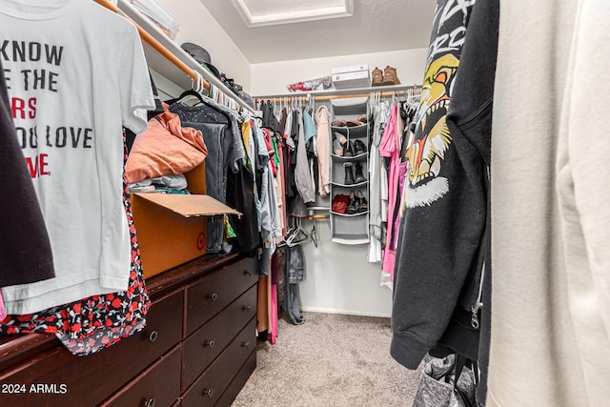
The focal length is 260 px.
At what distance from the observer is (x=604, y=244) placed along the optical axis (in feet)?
0.74

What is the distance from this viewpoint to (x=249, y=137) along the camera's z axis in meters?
1.44

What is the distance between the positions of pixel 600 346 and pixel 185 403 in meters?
1.21

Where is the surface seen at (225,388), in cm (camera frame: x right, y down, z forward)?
(-39, 90, 128)

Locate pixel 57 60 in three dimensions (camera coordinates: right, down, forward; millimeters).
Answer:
(-554, -320, 587)

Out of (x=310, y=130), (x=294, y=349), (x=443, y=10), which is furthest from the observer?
(x=310, y=130)

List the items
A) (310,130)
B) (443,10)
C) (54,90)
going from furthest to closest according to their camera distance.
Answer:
1. (310,130)
2. (54,90)
3. (443,10)

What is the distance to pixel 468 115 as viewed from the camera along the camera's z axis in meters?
0.39

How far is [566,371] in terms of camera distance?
0.29m

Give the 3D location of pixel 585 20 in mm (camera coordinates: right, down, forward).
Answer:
(261, -170, 244)

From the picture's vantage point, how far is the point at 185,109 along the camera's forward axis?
1.32 meters

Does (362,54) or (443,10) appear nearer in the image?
(443,10)

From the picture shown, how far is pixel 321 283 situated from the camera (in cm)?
260

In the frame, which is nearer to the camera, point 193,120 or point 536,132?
point 536,132

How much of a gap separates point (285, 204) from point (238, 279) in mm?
892

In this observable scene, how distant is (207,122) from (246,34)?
1.39 meters

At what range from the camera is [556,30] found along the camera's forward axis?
12.0 inches

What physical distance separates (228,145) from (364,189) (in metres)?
1.46

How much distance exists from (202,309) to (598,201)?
3.82 feet

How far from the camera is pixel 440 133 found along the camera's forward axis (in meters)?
0.46

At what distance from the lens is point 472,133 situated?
1.29 feet

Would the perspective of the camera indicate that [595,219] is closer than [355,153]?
Yes

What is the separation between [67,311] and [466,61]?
915 millimetres
